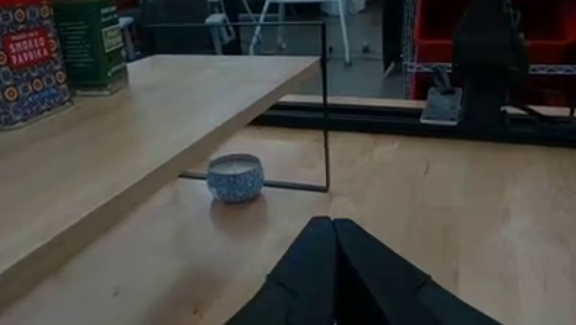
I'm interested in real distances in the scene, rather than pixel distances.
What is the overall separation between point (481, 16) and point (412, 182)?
0.220m

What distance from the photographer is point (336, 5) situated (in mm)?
4528

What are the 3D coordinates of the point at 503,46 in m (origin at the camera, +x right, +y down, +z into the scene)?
(0.261, -0.141, 0.567)

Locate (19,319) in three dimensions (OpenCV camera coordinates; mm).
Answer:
(-202, 118, 356)

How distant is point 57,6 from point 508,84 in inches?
20.62

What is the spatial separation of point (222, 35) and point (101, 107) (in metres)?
2.986

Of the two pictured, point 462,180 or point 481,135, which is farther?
point 481,135

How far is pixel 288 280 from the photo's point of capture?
2.89 inches

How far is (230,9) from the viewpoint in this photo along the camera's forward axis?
3.542 meters

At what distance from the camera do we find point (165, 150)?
25.8cm

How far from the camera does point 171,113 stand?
1.056ft

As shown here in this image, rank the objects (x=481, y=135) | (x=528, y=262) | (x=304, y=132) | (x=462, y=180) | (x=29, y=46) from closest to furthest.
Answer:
(x=29, y=46) → (x=528, y=262) → (x=462, y=180) → (x=481, y=135) → (x=304, y=132)

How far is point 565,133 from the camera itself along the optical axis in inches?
23.60

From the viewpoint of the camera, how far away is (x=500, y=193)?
1.630ft

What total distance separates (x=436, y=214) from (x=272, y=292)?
0.424 m

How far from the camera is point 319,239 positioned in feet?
0.301

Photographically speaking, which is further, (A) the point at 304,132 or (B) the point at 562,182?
(A) the point at 304,132

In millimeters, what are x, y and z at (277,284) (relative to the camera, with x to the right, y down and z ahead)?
(-2, 19, 72)

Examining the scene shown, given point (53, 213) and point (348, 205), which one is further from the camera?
point (348, 205)

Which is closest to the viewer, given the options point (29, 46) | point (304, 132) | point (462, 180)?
point (29, 46)

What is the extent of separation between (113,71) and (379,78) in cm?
338.7

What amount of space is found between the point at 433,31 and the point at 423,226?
5.229 feet

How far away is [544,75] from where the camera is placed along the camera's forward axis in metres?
1.742
